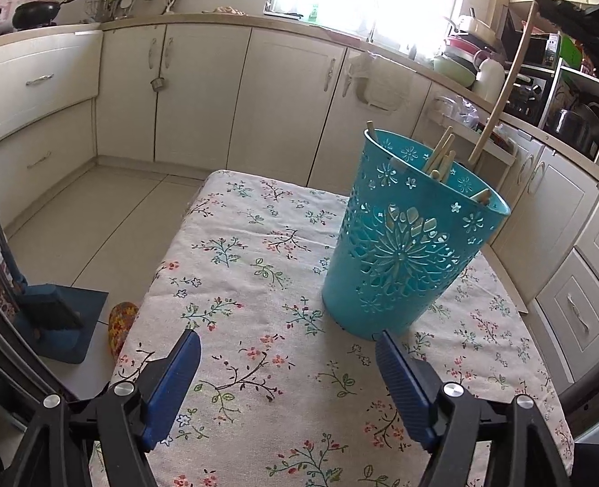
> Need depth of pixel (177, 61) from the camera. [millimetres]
874
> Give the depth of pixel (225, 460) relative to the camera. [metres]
0.126
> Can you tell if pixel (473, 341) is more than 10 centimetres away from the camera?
yes
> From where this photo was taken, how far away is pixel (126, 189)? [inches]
41.5
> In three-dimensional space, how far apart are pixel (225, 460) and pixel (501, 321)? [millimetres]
380
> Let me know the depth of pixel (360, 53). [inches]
33.8
